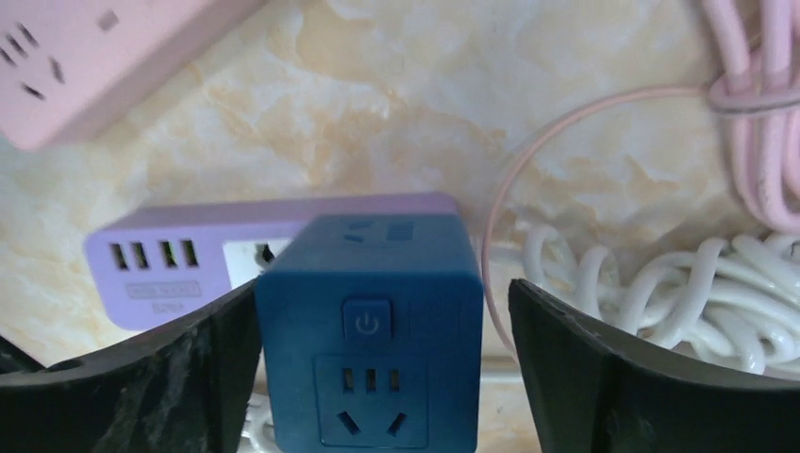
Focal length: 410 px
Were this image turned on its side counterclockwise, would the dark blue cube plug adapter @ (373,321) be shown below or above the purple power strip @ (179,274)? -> Above.
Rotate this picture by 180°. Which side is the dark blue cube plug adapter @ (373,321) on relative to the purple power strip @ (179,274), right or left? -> Left.
